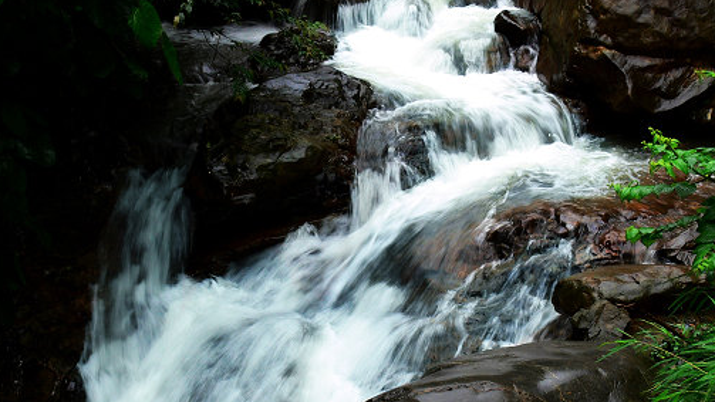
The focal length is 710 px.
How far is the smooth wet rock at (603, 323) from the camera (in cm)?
370.9
